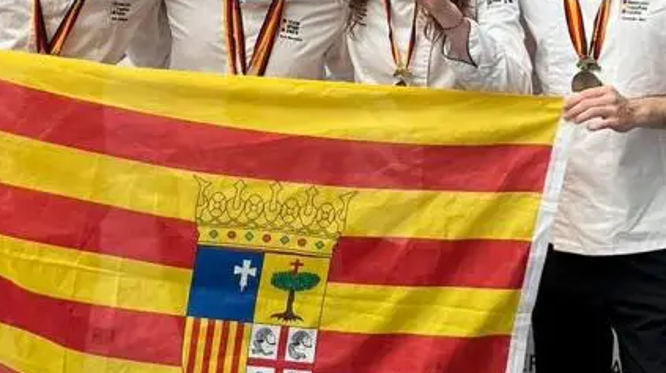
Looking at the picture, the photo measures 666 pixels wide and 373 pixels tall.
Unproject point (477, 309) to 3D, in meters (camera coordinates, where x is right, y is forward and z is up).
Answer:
(0.30, 2.72, -0.25)

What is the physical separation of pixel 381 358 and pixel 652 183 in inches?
27.6

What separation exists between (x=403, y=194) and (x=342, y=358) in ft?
1.19

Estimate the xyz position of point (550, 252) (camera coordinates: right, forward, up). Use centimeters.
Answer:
(49, 297, -15)

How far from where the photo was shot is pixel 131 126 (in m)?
2.80

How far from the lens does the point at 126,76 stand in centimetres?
280

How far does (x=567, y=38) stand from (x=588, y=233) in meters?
0.43

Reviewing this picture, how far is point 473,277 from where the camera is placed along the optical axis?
8.93ft

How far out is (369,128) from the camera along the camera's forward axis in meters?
2.73

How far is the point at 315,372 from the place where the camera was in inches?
109

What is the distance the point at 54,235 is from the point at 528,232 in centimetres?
100

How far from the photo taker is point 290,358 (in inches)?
109

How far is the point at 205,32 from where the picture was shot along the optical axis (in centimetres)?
303

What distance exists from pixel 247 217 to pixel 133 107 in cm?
34

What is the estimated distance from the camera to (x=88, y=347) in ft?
9.24

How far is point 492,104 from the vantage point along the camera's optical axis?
2.71 m

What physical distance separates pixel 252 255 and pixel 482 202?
1.61 feet

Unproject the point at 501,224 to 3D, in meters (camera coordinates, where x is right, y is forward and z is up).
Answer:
(0.35, 2.71, -0.08)
